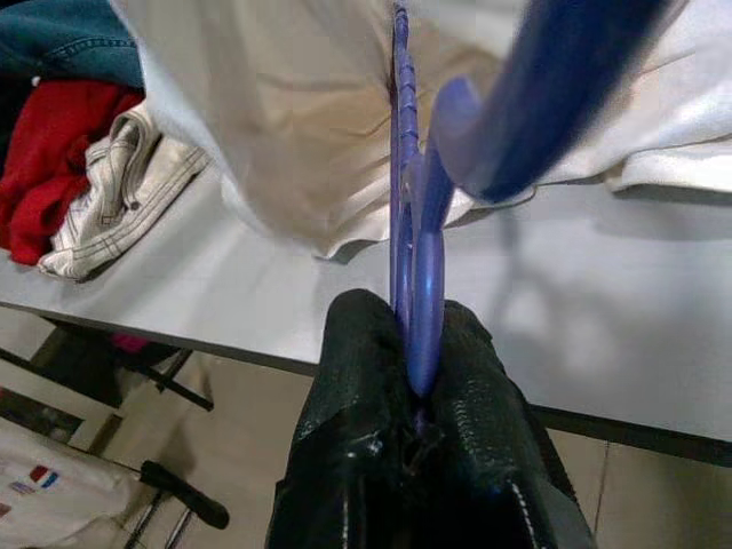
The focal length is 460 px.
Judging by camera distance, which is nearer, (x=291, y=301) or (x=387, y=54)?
(x=387, y=54)

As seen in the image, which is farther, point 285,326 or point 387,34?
point 285,326

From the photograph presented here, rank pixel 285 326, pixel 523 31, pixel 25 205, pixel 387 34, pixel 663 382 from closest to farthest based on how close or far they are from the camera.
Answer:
pixel 523 31 → pixel 663 382 → pixel 387 34 → pixel 285 326 → pixel 25 205

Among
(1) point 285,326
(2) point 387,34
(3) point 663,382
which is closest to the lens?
(3) point 663,382

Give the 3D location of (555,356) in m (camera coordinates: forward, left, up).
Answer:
(0.144, -0.057, -0.027)

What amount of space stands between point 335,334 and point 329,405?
0.51 inches

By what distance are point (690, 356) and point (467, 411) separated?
0.10 m

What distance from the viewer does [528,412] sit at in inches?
2.53

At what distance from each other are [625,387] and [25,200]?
0.52 m

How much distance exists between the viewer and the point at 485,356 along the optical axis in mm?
70

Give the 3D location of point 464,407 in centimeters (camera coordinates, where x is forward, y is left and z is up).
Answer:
(6.2, -1.2, -1.9)

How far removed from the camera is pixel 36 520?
0.92 m

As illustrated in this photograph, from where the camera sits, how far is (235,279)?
0.27 metres

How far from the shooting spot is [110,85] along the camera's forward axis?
46.6 centimetres

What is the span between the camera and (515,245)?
0.578 ft

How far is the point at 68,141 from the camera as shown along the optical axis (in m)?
0.46

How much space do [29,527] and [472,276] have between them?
1156mm

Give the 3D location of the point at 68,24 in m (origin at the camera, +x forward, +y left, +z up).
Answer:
(0.417, 0.281, 0.226)

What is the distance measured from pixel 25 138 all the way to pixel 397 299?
546mm

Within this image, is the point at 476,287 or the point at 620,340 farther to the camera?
the point at 476,287

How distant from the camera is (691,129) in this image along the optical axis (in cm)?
13.3

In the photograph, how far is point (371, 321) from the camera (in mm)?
72

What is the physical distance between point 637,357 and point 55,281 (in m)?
0.48
